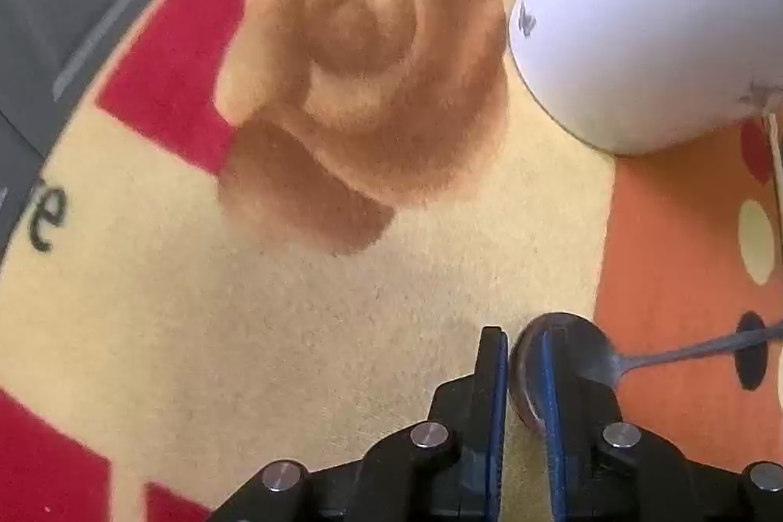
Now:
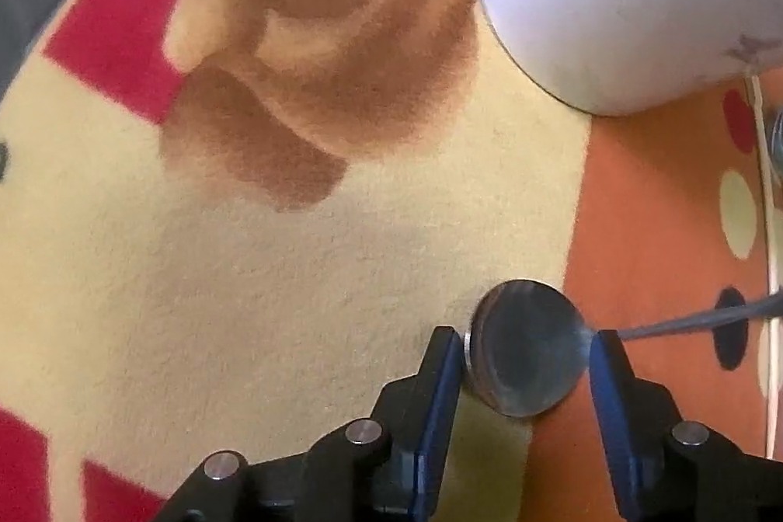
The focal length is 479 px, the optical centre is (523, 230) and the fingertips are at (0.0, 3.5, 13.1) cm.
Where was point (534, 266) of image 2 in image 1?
[566, 299]
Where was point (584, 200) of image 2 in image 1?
[611, 236]
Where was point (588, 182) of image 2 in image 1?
[614, 219]
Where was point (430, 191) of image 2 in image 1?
[469, 233]
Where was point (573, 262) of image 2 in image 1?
[602, 294]
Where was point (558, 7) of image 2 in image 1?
[581, 57]
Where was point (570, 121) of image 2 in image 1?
[596, 162]
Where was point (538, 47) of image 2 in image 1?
[564, 94]
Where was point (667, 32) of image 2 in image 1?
[682, 82]
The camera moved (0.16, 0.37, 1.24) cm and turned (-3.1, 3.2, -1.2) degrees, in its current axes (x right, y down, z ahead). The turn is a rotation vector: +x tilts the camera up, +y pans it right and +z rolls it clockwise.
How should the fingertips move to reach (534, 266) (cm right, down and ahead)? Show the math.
In image 1: (566, 299)
Lens distortion: small
Corrected for the turn = (566, 299) rotated by (3.1, -3.2, 1.2) degrees = (538, 273)
Parallax in y = 273 − 266 = 7 px, too small to triangulate
Depth by eye ≈ 14.4 cm
Right of the camera = (x − centre x) × depth ÷ focal length = (534 − 523) × 14.4 ÷ 479 = 0.3 cm
Down from the camera = (y − centre y) × depth ÷ focal length = (266 − 230) × 14.4 ÷ 479 = 1.1 cm
Offset = (right, down, depth) − fingertips = (0.3, 1.1, 14.4) − (0.0, 3.5, 13.1) = (0.3, -2.4, 1.3) cm
Would the fingertips close on that exact spot? no
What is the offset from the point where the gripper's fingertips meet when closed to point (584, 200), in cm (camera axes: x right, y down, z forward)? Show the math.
In image 1: (611, 236)
Lens distortion: small
Corrected for the turn = (611, 236) rotated by (3.1, -3.2, 1.2) degrees = (584, 212)
Parallax in y = 212 − 200 = 12 px
Pixels from centre = 212 − 230 = -18 px
Depth = (focal length × move down − pixels from centre × move ahead) ÷ parallax = (479 × 0.37 − (-18) × 1.24) ÷ 12 = (177.23 − (-22.32)) ÷ 12 = 199.55 ÷ 12 = 16.6 cm
Right of the camera = (x − centre x) × depth ÷ focal length = (584 − 523) × 16.6 ÷ 479 = 2.1 cm
Down from the camera = (y − centre y) × depth ÷ focal length = (200 − 230) × 16.6 ÷ 479 = -1.0 cm
Offset = (right, down, depth) − fingertips = (2.1, -1.0, 16.6) − (0.0, 3.5, 13.1) = (2.1, -4.5, 3.5) cm
Would the fingertips close on that exact spot? no
